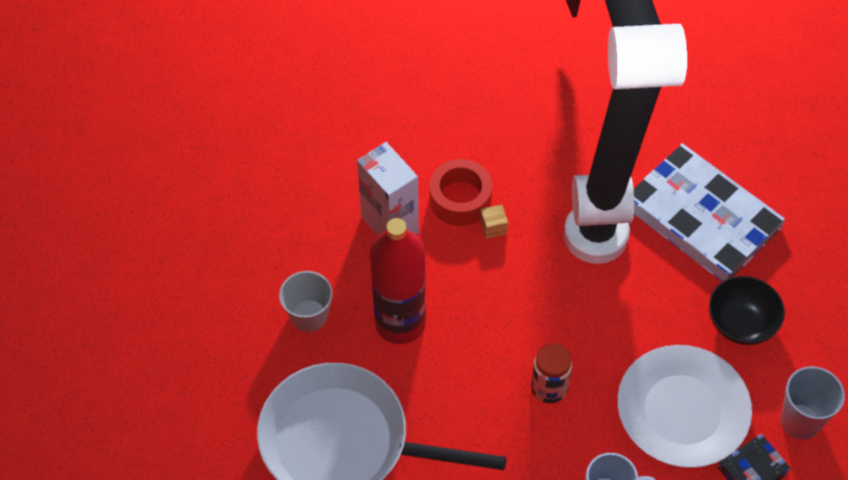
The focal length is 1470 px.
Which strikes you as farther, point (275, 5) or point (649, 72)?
point (275, 5)

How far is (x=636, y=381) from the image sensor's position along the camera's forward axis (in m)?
2.454

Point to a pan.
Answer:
[342,428]

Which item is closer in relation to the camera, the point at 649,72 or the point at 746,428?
the point at 649,72

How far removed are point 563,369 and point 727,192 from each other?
1.662 ft

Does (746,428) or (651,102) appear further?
(746,428)

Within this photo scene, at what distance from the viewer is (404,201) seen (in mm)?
2500

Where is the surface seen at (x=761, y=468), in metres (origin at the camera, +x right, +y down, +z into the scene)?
(0.541, 0.366, 2.359)

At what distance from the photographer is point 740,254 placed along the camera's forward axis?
2557mm

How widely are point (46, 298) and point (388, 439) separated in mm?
654

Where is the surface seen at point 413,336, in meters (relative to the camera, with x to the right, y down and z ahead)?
(-0.018, 0.164, 2.497)

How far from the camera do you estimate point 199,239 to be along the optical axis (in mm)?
2617

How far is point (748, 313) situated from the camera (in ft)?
8.302

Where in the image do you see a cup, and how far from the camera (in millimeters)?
(811, 401), 2424 millimeters

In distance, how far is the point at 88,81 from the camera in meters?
2.800

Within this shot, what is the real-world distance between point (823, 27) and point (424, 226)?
897mm

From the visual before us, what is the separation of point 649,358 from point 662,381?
0.044 meters

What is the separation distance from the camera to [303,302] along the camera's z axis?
254.6 cm

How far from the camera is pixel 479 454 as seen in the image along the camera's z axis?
2.331 m
